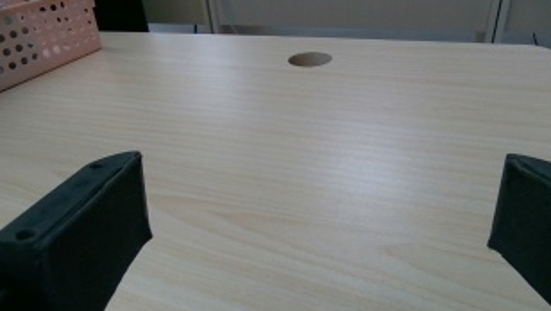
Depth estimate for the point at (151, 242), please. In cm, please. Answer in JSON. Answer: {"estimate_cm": 21.6}
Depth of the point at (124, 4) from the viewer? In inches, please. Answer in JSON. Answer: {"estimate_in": 56.5}
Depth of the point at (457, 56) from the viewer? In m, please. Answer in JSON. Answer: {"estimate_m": 0.412}
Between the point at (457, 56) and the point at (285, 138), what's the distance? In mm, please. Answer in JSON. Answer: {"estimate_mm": 240}
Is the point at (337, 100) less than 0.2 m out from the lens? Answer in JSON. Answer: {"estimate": false}
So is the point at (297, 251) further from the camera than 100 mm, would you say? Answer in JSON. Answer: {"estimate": true}
